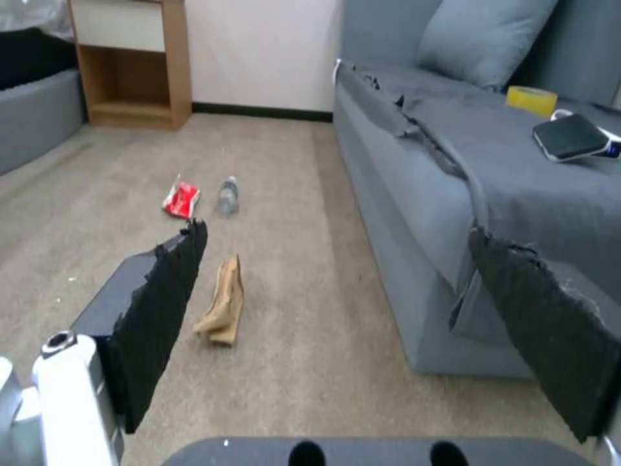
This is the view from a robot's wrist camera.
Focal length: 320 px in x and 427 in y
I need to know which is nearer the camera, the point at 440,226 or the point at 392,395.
The point at 440,226
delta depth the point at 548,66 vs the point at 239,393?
Approx. 52.4 cm
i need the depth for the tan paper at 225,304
Approx. 59.9 cm
